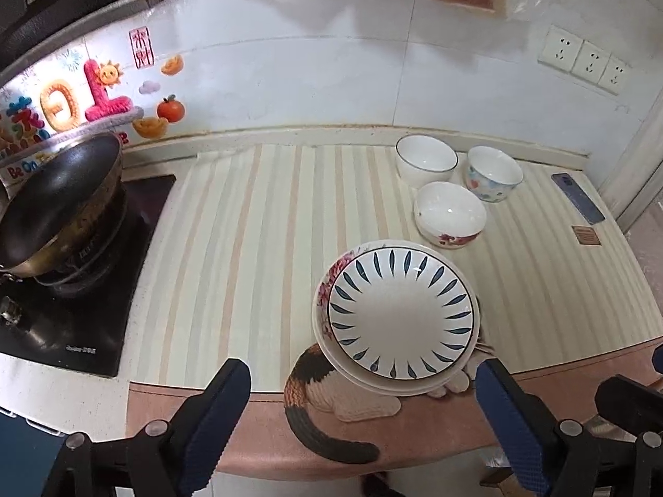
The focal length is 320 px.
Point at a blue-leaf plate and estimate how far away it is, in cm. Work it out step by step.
Position in the image: (404, 317)
Opposite edges: (312, 318), (480, 318)
Apparent size = 480 - 312 = 168 px
True size ≈ 20.9 cm
Distance from the camera = focal length * true size / apparent size = 320 * 20.9 / 168 = 39.8 cm
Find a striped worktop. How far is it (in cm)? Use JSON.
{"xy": [255, 252], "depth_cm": 46.1}
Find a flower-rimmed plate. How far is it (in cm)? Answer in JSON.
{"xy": [329, 278], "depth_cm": 39.9}
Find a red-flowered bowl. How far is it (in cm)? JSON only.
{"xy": [451, 215], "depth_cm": 51.7}
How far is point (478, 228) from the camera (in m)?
0.464
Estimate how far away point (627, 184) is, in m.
0.576
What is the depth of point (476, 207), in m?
0.485
